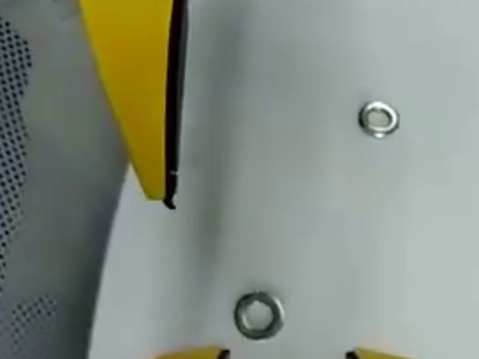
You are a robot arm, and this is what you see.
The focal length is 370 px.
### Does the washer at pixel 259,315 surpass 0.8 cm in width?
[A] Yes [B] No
A

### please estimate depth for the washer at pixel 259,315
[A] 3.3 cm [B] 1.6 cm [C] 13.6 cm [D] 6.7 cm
C

